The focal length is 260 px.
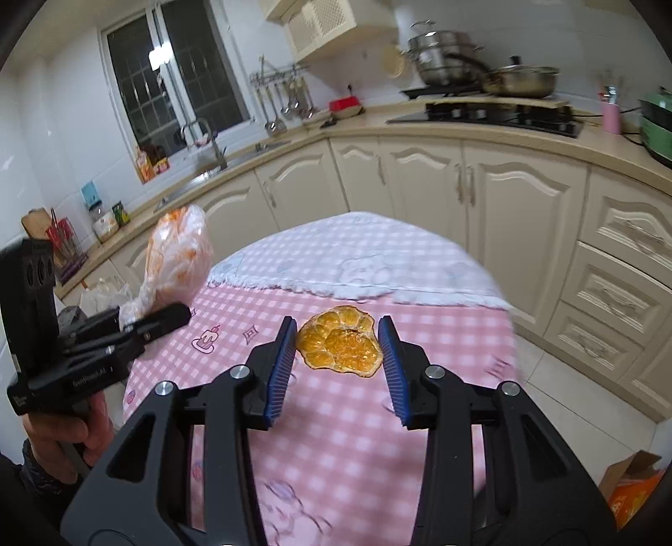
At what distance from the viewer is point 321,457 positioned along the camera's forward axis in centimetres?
17.5

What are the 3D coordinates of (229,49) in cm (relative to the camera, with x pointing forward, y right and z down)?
(126.1, -76.3, -148.4)

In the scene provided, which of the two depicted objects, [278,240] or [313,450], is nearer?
[313,450]

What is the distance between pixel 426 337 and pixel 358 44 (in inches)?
73.18

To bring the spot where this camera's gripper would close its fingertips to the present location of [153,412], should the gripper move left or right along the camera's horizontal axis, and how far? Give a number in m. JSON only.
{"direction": "left", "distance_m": 0.054}

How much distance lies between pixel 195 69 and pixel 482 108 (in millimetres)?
1788

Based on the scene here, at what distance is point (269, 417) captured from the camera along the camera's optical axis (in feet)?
0.210

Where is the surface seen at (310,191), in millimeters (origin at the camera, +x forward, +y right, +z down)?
(1357, -146, -364)

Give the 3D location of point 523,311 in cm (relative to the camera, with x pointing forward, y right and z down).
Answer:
(77.8, 69.5, 19.3)

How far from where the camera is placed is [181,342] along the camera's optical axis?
1.141ft

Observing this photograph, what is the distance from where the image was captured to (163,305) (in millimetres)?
142

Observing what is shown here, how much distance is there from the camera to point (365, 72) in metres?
1.448

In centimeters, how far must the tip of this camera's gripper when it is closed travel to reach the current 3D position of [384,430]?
12.7

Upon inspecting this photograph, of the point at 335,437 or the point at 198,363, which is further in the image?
the point at 198,363

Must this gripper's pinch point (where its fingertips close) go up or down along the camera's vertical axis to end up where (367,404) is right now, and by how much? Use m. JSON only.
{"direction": "down", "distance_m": 0.095}

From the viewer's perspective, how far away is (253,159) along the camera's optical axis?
3.797 feet

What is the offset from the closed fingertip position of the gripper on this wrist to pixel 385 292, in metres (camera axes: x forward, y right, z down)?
(0.190, 0.058, 0.004)

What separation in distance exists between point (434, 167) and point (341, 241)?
58.7cm

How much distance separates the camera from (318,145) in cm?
128.4

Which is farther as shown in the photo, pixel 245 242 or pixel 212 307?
pixel 245 242

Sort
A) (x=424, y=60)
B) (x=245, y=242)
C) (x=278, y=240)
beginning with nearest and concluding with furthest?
(x=278, y=240) < (x=424, y=60) < (x=245, y=242)

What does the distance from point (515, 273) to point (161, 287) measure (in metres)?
0.944

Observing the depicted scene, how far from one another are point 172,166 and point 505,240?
186.8 centimetres

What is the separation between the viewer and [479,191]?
72.1 centimetres

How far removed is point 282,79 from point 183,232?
189.9 cm

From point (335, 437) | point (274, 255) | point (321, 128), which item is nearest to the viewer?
point (335, 437)

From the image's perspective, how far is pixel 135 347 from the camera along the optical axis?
4.67 inches
